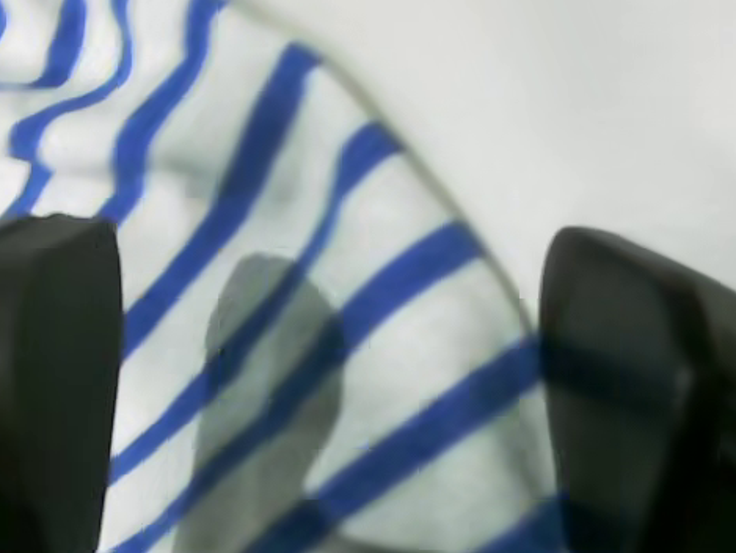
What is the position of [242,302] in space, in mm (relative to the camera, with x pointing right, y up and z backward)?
(-21, -5, -142)

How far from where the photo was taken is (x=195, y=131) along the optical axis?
0.146 m

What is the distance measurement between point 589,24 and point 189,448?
0.091m

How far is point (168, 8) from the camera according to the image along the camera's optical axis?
149 millimetres

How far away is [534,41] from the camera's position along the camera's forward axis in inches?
5.17

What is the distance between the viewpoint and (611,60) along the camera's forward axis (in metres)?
0.128

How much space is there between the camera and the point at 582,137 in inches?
5.09

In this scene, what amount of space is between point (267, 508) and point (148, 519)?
0.91 inches

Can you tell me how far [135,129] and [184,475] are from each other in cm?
6.0

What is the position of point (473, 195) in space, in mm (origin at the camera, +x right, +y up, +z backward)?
(16, 12, -133)

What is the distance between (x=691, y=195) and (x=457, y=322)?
0.120 ft

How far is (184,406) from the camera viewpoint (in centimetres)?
14.4

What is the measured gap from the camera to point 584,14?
12.9 cm

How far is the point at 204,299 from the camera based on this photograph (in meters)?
0.144

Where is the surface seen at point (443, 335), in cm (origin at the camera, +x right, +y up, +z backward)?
(1.1, -0.9, -12.8)

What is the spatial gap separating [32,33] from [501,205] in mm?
95

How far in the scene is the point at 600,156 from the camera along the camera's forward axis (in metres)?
0.128
